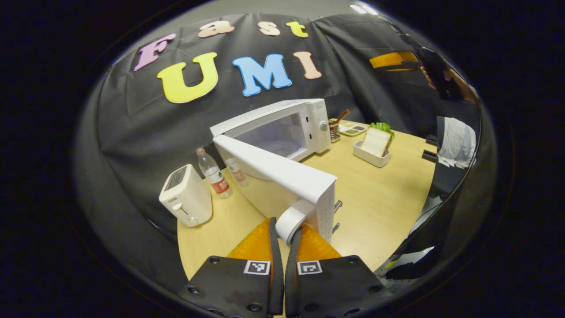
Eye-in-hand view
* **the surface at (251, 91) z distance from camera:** 71.0 centimeters.
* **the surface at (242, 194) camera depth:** 52.1 centimeters.
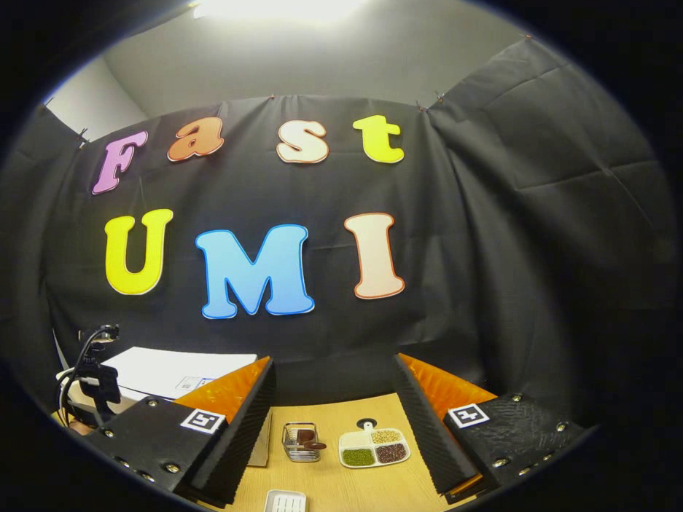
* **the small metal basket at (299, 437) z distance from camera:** 33.8 centimeters.
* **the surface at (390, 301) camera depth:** 71.3 centimeters.
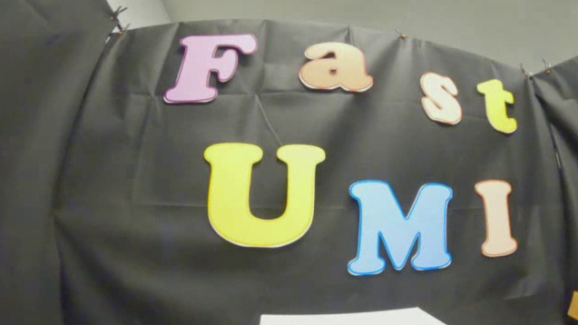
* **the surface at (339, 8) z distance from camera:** 203.1 centimeters.
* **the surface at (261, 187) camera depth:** 82.3 centimeters.
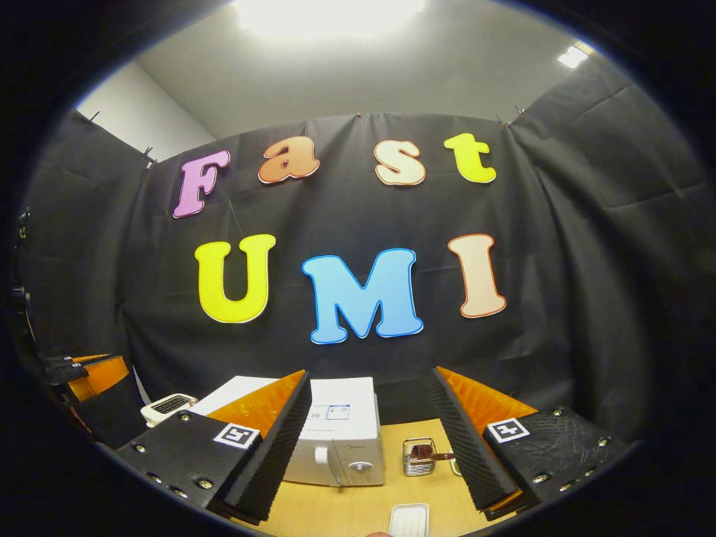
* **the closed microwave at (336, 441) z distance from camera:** 29.4 centimeters.
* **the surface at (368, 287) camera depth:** 69.4 centimeters.
